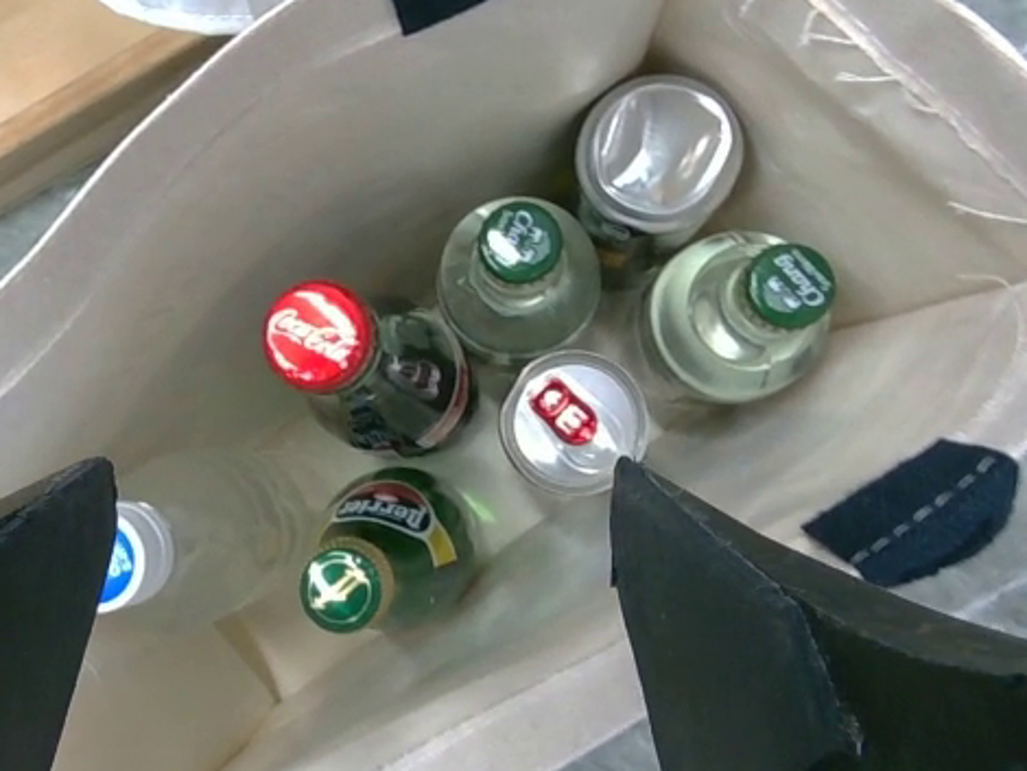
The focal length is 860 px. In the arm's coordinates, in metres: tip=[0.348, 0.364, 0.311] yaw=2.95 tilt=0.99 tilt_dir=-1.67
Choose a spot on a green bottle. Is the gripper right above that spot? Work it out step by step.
Green bottle: at (403, 523)
Where the gripper would land: (465, 471)
Gap right in the image ≈ -0.015 m
Gap up in the image ≈ -0.018 m
Image right, in the arm's axes = (cos(yaw), sin(yaw)) = (cos(2.95), sin(2.95)) = (-0.982, 0.190)
Image up, in the arm's axes = (-sin(yaw), cos(yaw)) = (-0.190, -0.982)
Move = gap right × image right + gap up × image up = -0.015 × (-0.982, 0.190) + (-0.018) × (-0.190, -0.982) = (0.018, 0.015) m
New position = tip + move = (0.348, 0.364) + (0.018, 0.015) = (0.366, 0.379) m
Distance to move = √(0.018² + 0.015²) = 0.023 m
Lined up (within 0.02 m)? 0.023 ≥ 0.02, so no
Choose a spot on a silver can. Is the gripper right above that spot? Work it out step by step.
Silver can: at (573, 413)
Where the gripper would land: (465, 471)
Gap right in the image ≈ 0.046 m
Gap up in the image ≈ 0.020 m
Image right, in the arm's axes = (cos(yaw), sin(yaw)) = (cos(2.95), sin(2.95)) = (-0.982, 0.190)
Image up, in the arm's axes = (-sin(yaw), cos(yaw)) = (-0.190, -0.982)
Move = gap right × image right + gap up × image up = 0.046 × (-0.982, 0.190) + 0.020 × (-0.190, -0.982) = (-0.049, -0.011) m
New position = tip + move = (0.348, 0.364) + (-0.049, -0.011) = (0.299, 0.353) m
Distance to move = √((-0.049)² + (-0.011)²) = 0.050 m
Lined up (within 0.02 m)? 0.050 ≥ 0.02, so no
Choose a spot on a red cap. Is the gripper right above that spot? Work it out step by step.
Red cap: at (320, 330)
Where the gripper would land: (465, 471)
Gap right in the image ≈ -0.019 m
Gap up in the image ≈ 0.033 m
Image right, in the arm's axes = (cos(yaw), sin(yaw)) = (cos(2.95), sin(2.95)) = (-0.982, 0.190)
Image up, in the arm's axes = (-sin(yaw), cos(yaw)) = (-0.190, -0.982)
Move = gap right × image right + gap up × image up = -0.019 × (-0.982, 0.190) + 0.033 × (-0.190, -0.982) = (0.012, -0.036) m
New position = tip + move = (0.348, 0.364) + (0.012, -0.036) = (0.360, 0.328) m
Distance to move = √(0.012² + (-0.036)²) = 0.038 m
Lined up (within 0.02 m)? 0.038 ≥ 0.02, so no
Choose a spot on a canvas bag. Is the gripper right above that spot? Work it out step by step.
Canvas bag: at (875, 156)
Where the gripper would land: (465, 471)
Gap right in the image ≈ 0.125 m
Gap up in the image ≈ 0.086 m
Image right, in the arm's axes = (cos(yaw), sin(yaw)) = (cos(2.95), sin(2.95)) = (-0.982, 0.190)
Image up, in the arm's axes = (-sin(yaw), cos(yaw)) = (-0.190, -0.982)
Move = gap right × image right + gap up × image up = 0.125 × (-0.982, 0.190) + 0.086 × (-0.190, -0.982) = (-0.139, -0.061) m
New position = tip + move = (0.348, 0.364) + (-0.139, -0.061) = (0.209, 0.303) m
Distance to move = √((-0.139)² + (-0.061)²) = 0.152 m
Lined up (within 0.02 m)? 0.152 ≥ 0.02, so no
